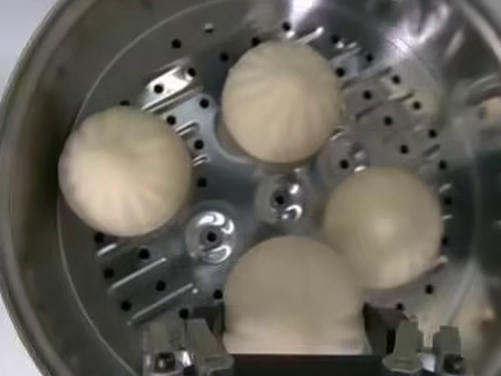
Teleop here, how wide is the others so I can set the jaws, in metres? around 0.071 metres
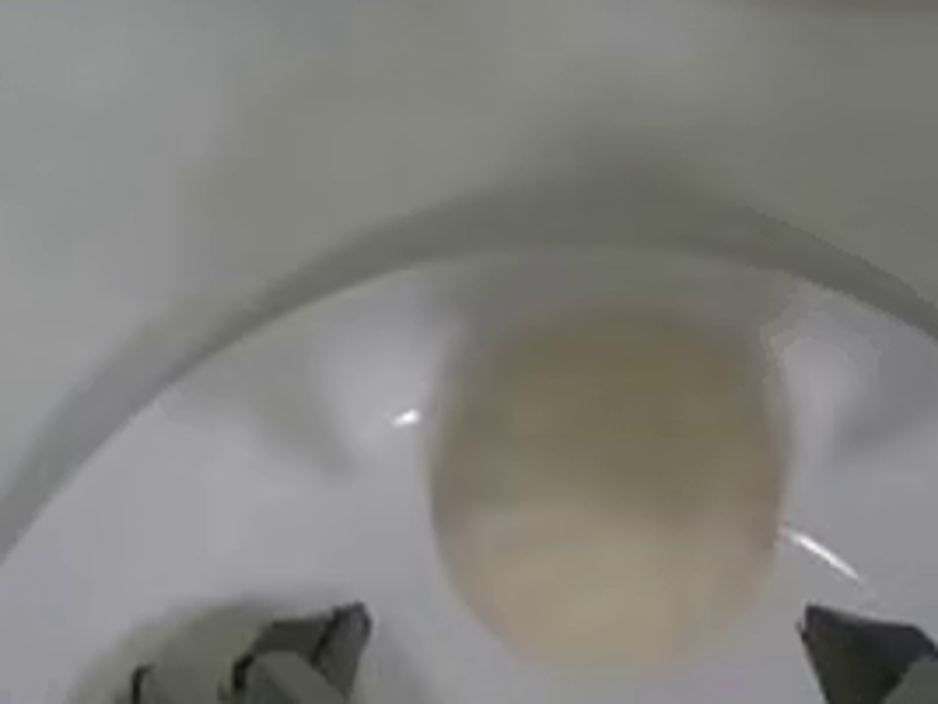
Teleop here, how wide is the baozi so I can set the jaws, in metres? around 0.081 metres
